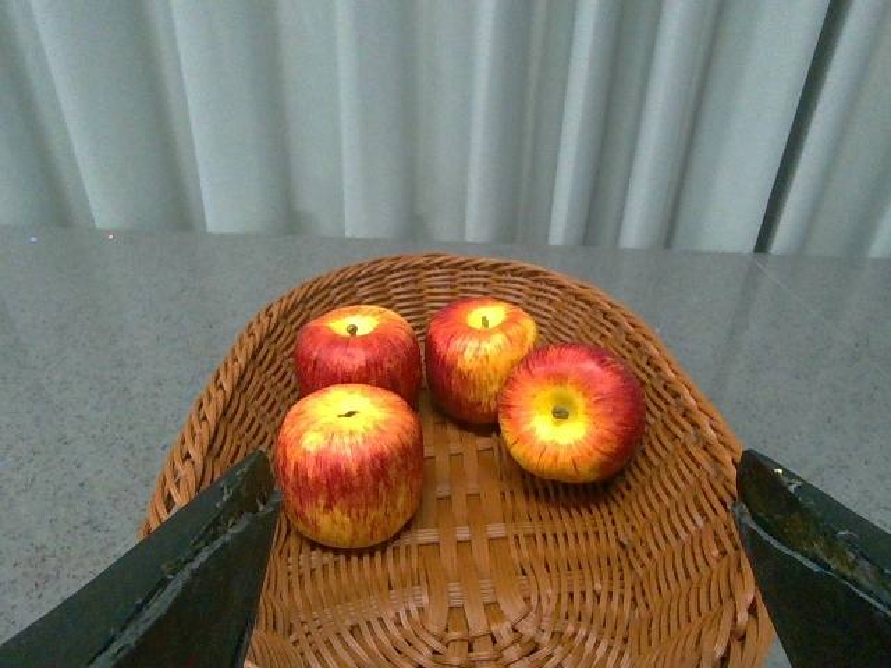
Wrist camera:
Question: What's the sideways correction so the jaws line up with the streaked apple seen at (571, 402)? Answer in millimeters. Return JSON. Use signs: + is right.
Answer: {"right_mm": 50}

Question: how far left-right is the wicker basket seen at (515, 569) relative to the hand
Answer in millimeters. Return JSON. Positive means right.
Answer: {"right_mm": 23}

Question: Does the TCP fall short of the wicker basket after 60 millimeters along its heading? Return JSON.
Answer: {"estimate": true}

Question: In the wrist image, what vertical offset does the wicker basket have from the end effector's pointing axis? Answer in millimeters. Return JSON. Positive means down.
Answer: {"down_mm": 145}

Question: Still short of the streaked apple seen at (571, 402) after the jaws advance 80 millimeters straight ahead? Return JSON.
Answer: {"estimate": true}

